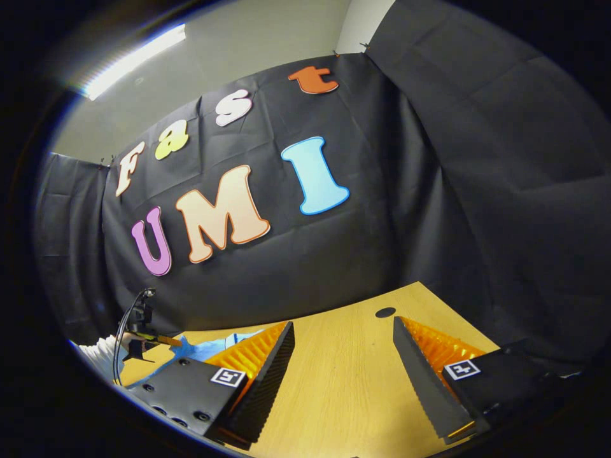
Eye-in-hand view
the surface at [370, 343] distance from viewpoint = 35.6 centimeters
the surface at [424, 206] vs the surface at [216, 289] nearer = the surface at [424, 206]
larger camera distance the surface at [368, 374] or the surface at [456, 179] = the surface at [456, 179]
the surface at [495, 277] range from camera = 48.4 centimeters
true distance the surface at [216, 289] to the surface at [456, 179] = 99.2 centimeters
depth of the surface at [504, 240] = 42.3 centimeters
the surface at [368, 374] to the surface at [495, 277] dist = 63.9 centimeters
